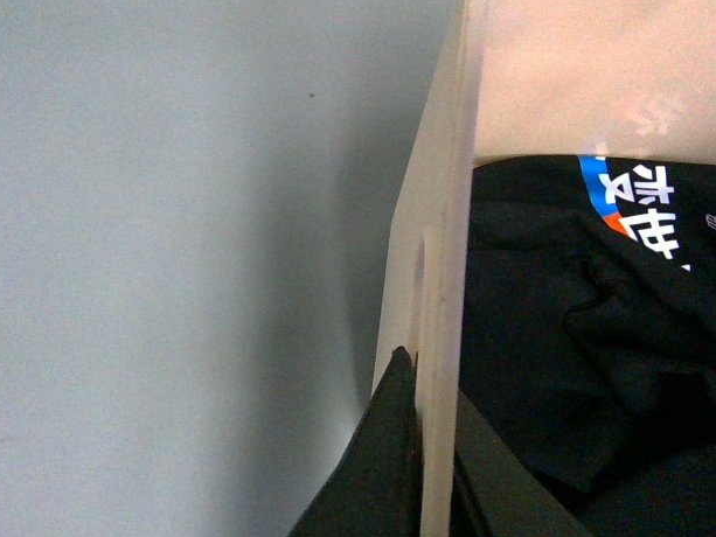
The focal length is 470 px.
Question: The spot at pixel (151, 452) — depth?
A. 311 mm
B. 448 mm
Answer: A

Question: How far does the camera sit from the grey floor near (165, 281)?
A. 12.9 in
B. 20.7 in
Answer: A

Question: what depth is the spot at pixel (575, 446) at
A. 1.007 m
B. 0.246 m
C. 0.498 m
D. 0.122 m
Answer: B

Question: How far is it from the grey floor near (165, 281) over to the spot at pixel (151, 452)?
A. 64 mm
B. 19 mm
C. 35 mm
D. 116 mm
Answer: D

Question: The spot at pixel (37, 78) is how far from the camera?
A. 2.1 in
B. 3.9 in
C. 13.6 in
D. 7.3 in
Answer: C

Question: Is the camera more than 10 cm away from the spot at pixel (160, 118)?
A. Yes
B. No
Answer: A

